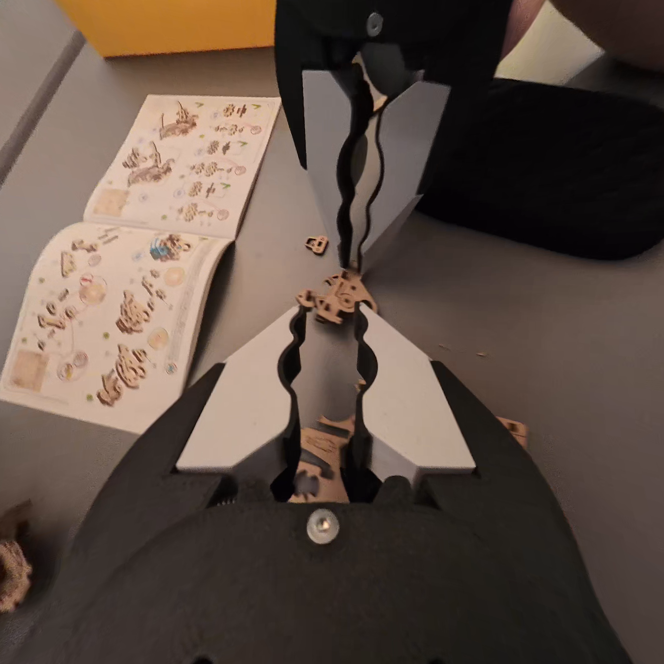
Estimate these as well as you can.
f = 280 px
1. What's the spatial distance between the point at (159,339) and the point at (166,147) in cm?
approx. 18.9 cm
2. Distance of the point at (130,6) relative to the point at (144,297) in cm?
approx. 29.2 cm
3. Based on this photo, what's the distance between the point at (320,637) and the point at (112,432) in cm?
approx. 20.5 cm
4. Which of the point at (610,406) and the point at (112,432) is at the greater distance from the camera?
the point at (112,432)
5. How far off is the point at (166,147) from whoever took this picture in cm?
approx. 25.6 cm
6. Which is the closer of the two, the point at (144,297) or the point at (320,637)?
the point at (320,637)
